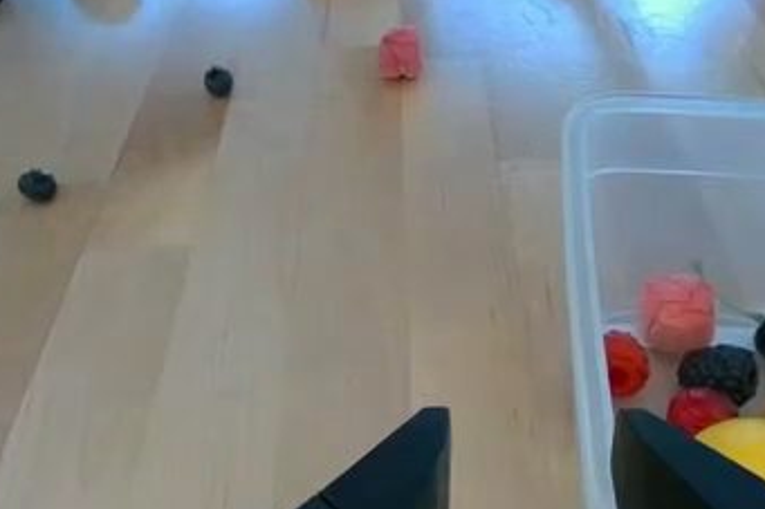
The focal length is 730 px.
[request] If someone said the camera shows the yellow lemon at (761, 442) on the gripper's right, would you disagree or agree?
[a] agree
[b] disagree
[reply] [a]
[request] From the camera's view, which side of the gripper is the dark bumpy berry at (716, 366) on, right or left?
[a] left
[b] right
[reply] [b]
